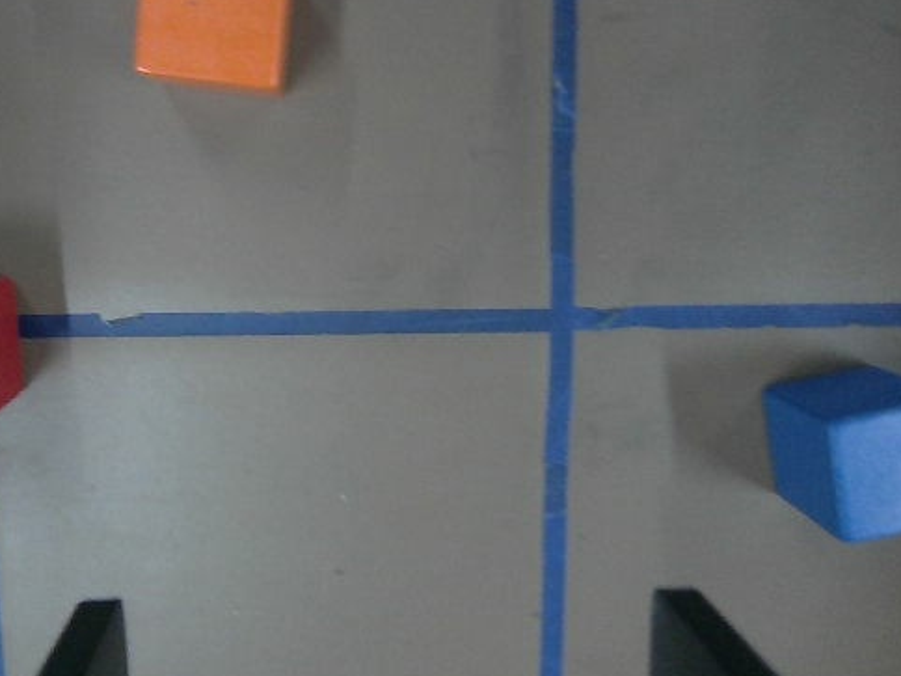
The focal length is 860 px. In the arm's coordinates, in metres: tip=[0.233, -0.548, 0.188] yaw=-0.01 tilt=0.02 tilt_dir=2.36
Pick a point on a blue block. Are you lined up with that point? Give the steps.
Blue block: pixel (838, 423)
Spot straight below the gripper: (354, 401)
Gap right in the picture ≈ 0.176 m
Gap up in the picture ≈ 0.000 m
Picture right, in the arm's axes = (cos(yaw), sin(yaw)) = (cos(-0.01), sin(-0.01)) = (1.000, -0.010)
Picture up, in the arm's axes = (-sin(yaw), cos(yaw)) = (0.010, 1.000)
Move = gap right · picture right + gap up · picture up = 0.176 · (1.000, -0.010) + 0.000 · (0.010, 1.000) = (0.176, -0.002) m
New position = tip + move = (0.233, -0.548) + (0.176, -0.002) = (0.409, -0.550) m
Distance to move = √(0.176² + (-0.002)²) = 0.176 m
Lined up (within 0.02 m)? 0.176 ≥ 0.02, so no
